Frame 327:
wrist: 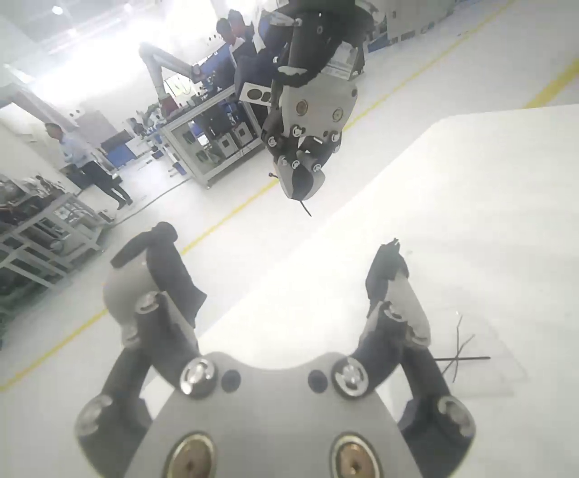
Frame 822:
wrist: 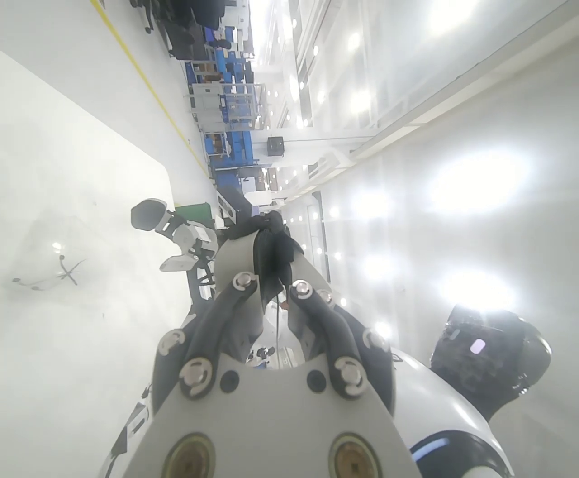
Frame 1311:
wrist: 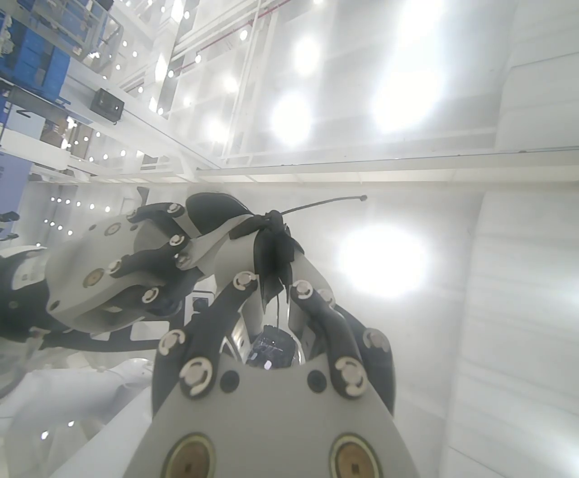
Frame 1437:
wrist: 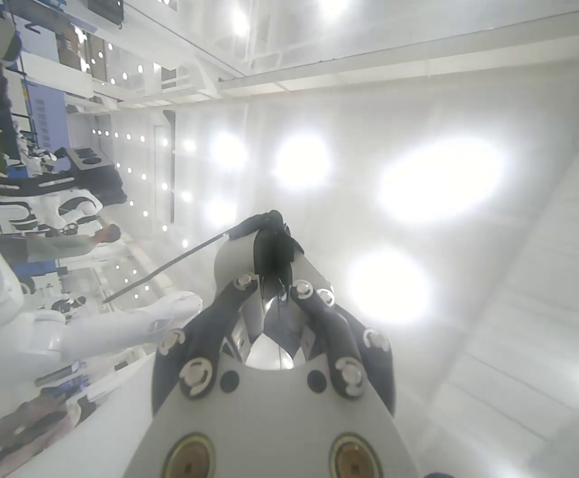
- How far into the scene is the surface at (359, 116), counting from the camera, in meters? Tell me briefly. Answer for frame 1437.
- Close to 2.20 m.
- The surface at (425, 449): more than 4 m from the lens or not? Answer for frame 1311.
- no
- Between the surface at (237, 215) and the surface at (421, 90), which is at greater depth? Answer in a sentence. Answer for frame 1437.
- The surface at (237, 215) is further.
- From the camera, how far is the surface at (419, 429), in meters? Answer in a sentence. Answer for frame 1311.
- The camera is 1.75 m from the surface at (419, 429).
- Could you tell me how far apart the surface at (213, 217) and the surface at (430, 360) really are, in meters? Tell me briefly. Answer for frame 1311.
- roughly 2.43 m
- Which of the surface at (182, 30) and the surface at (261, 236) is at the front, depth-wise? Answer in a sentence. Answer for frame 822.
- It looks like the surface at (261, 236) is nearer.
